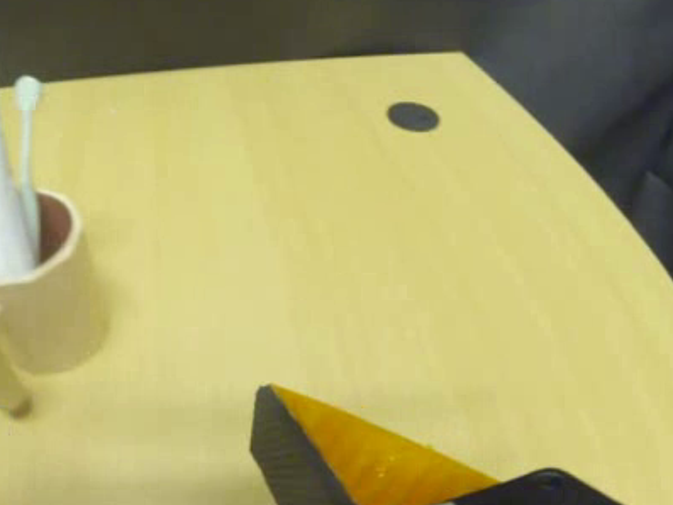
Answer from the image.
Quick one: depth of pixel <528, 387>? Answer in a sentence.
The distance from the camera to pixel <528, 387> is 32.5 cm.
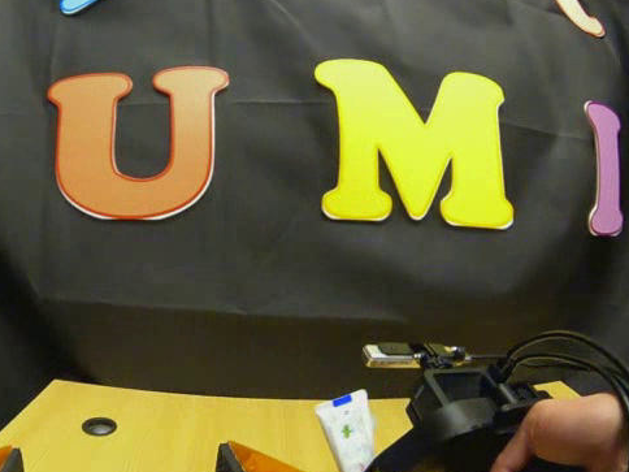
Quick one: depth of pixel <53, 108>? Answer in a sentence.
The distance from the camera to pixel <53, 108> is 57.7 cm.
